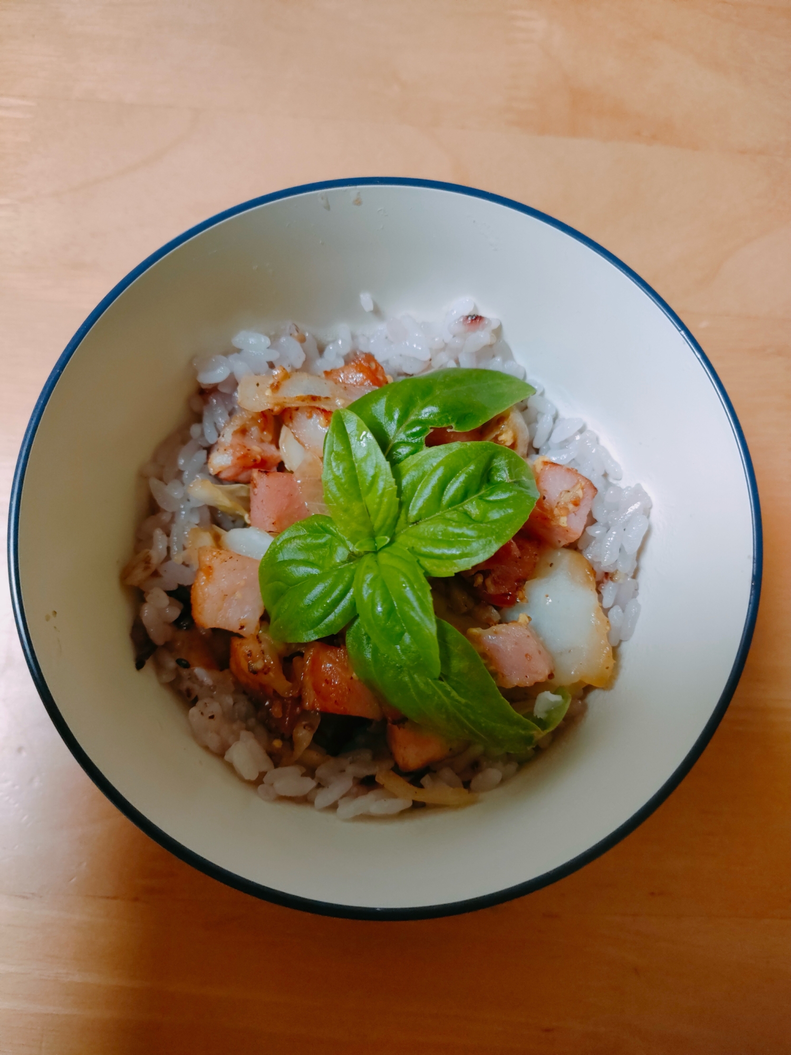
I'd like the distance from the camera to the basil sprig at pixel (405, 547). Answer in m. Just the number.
0.177

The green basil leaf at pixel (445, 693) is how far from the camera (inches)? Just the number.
6.8

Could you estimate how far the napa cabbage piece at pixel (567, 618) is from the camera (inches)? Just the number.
7.9

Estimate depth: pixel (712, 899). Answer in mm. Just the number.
206

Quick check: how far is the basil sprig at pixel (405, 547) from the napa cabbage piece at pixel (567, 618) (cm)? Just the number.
4.9

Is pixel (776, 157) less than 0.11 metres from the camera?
no

